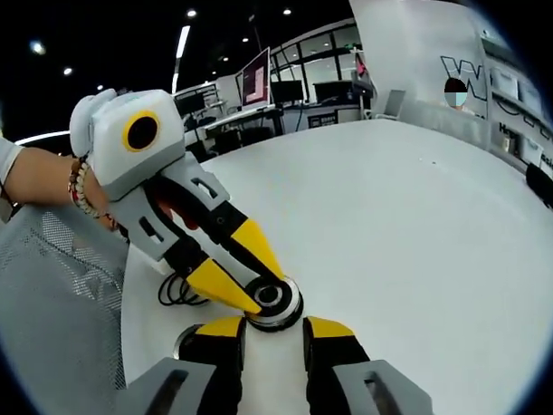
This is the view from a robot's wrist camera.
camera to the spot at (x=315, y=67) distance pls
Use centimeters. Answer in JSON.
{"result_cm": 287.6}
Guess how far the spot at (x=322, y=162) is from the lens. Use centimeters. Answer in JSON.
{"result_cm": 36.0}
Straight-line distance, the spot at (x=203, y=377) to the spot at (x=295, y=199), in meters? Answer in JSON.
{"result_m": 0.231}
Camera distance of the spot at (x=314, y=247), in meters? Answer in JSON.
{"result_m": 0.178}
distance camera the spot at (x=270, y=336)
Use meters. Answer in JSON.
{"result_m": 0.111}
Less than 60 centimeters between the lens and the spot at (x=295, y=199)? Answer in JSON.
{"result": true}
